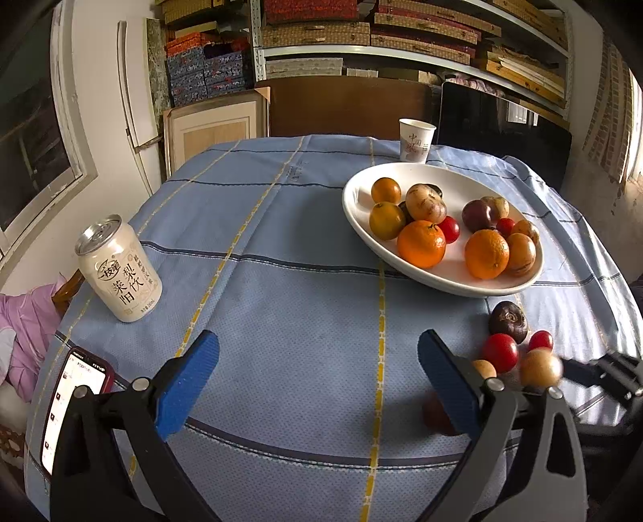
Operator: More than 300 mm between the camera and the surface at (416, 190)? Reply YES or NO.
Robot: NO
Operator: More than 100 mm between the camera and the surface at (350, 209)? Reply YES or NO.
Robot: YES
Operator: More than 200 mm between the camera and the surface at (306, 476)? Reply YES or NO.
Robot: NO
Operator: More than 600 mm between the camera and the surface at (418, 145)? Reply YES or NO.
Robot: NO
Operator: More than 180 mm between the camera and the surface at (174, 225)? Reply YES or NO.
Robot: YES
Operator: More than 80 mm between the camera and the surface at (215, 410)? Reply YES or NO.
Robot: YES
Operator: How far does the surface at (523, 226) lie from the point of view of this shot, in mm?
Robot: approx. 205 mm
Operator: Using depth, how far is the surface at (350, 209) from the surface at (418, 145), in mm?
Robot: approx. 270 mm
